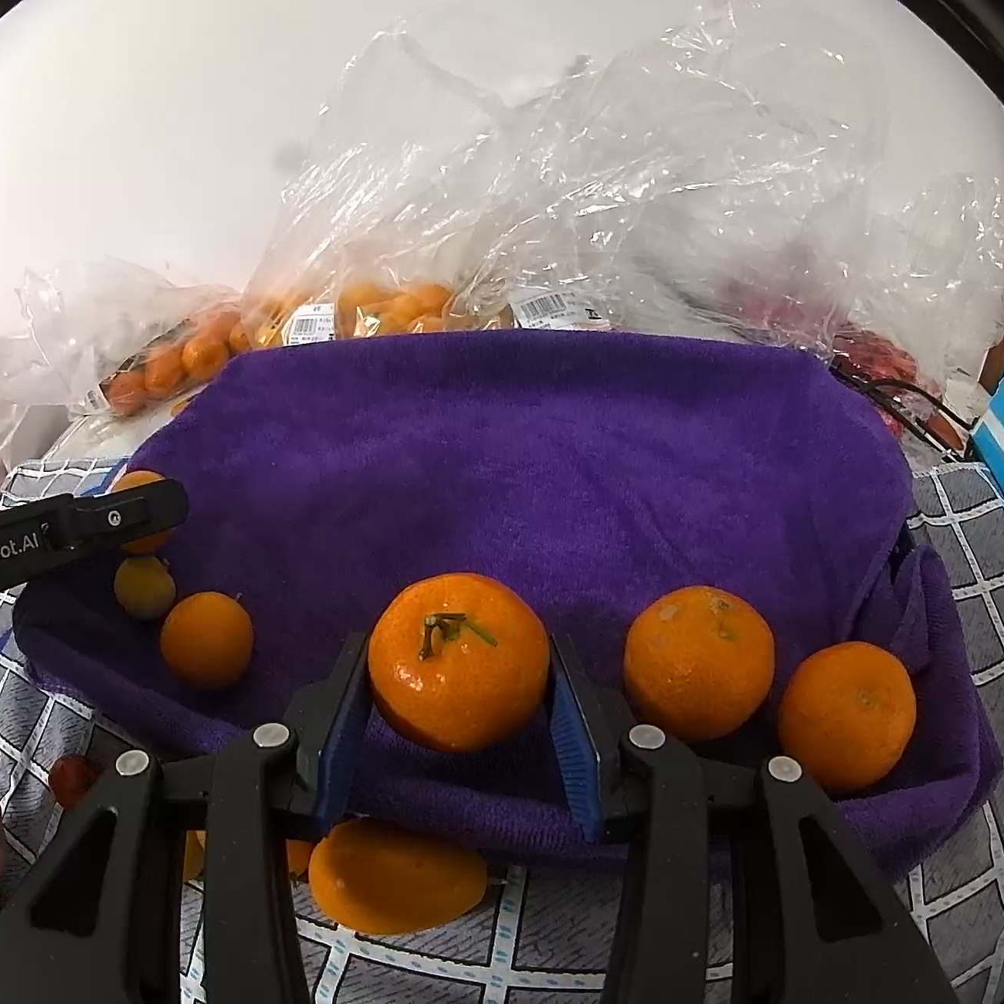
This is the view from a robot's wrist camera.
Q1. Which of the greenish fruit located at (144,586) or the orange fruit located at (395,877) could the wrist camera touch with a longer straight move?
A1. the greenish fruit

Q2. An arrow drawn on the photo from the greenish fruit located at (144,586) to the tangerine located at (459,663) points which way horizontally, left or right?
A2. right

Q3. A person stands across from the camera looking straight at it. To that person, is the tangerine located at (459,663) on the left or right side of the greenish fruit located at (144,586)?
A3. left

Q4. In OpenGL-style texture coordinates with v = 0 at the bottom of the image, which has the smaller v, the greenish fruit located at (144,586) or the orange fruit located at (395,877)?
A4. the orange fruit

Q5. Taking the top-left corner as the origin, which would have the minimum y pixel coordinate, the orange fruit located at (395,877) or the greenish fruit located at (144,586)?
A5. the greenish fruit

